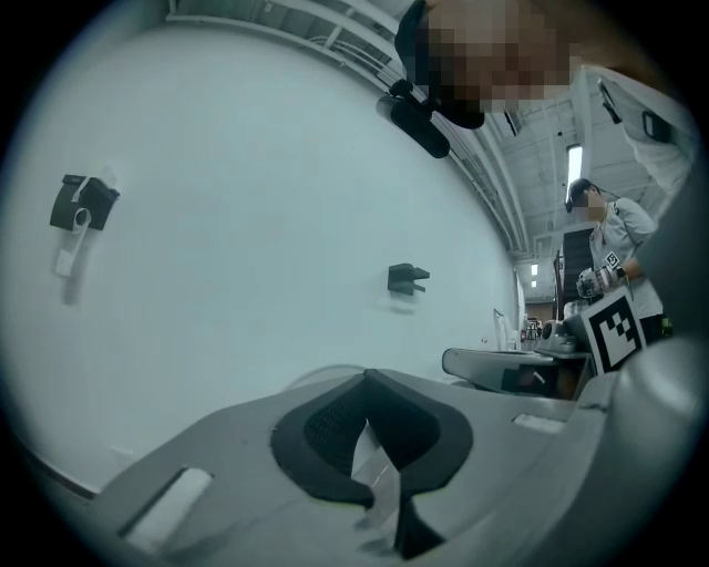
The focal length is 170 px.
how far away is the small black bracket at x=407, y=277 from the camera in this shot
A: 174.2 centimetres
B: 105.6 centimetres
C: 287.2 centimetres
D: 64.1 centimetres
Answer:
D
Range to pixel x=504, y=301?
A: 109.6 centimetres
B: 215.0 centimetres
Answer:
B
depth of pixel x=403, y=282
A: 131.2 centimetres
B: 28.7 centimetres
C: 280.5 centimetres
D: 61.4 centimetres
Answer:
D
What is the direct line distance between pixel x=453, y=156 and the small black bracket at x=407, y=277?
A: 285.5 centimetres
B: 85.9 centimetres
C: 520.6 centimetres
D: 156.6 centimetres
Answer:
D
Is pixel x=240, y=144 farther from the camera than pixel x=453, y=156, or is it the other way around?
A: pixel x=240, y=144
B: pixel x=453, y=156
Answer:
B
